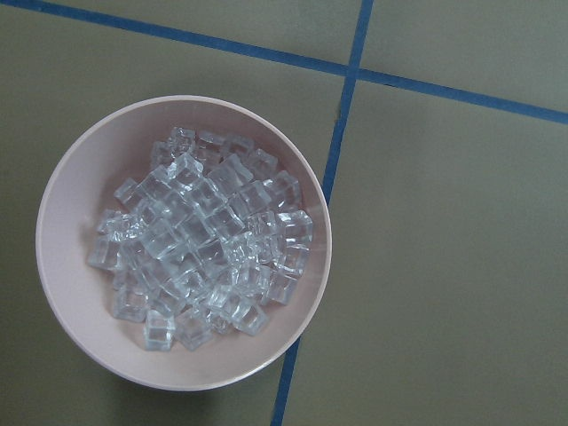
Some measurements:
The real-world width of the pink bowl at (x=111, y=153) is close to 20.1 cm.
The camera is separated from the pink bowl at (x=111, y=153) by 30.9 cm.
